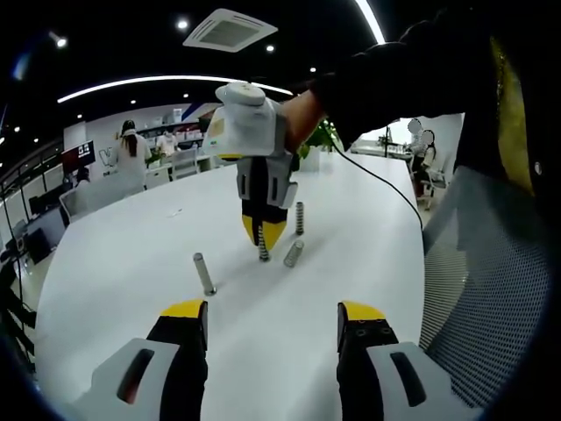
- From where the camera sits, does the spot at (416, 156) lie nearer than the spot at (280, 196)? Return JSON.
- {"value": false}
- Based on this photo, what's the distance between the spot at (131, 196) and the spot at (280, 196)? Use cm. Return JSON.
- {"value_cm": 97.9}
- camera to the spot at (152, 119) longer than camera to the spot at (402, 341)? Return JSON.
- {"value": true}
- Next: the spot at (171, 341) or the spot at (131, 196), which is closer to the camera? Return JSON.
- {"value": "spot at (171, 341)"}
- For this image, determine the depth of the spot at (204, 276). Use cm. Return JSON.
- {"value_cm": 19.8}
- Between the spot at (402, 341) and the spot at (204, 276), how far is it? Use cm. Return JSON.
- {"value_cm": 23.1}
